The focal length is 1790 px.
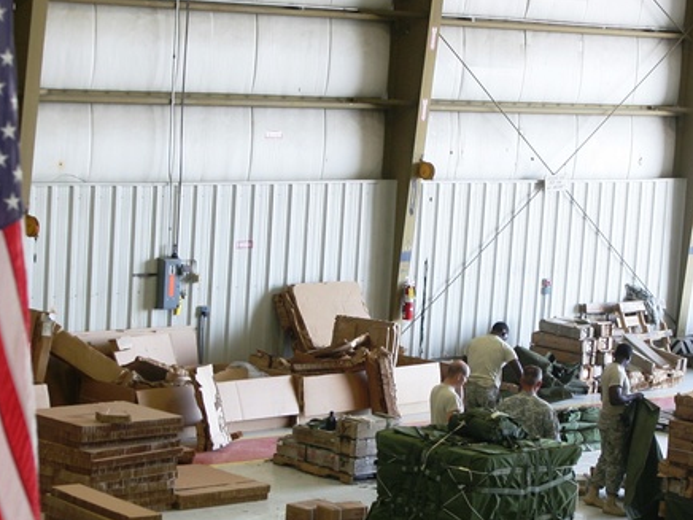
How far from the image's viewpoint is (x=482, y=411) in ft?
46.4

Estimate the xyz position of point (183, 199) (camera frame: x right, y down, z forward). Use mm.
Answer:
(-1873, -693, 20556)

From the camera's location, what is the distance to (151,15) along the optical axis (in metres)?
20.2

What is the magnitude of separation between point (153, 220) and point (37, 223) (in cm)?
170

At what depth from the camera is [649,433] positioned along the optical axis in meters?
16.5

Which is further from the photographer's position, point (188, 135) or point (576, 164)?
point (576, 164)

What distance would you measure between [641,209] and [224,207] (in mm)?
7749

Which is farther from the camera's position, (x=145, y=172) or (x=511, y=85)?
(x=511, y=85)

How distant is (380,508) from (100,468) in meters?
2.71

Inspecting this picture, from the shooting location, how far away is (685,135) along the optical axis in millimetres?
26721

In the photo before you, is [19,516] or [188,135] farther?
[188,135]

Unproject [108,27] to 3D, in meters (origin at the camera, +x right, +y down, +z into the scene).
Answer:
(-2.63, -2.56, 19.84)

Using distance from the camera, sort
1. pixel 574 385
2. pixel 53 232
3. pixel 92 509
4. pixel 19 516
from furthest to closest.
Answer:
1. pixel 574 385
2. pixel 53 232
3. pixel 92 509
4. pixel 19 516

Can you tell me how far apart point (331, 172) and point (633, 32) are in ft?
18.5

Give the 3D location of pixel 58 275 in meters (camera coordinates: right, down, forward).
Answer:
(-3.16, 0.17, 19.55)

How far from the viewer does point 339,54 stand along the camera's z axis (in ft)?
72.9

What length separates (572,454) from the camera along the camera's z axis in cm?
1393

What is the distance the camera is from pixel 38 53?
18.8 m

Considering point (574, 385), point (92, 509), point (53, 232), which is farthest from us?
point (574, 385)

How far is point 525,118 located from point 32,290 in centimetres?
822

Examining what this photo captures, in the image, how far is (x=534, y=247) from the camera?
24.9 metres

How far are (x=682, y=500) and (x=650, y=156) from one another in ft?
37.5

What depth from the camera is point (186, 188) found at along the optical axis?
20.5 metres
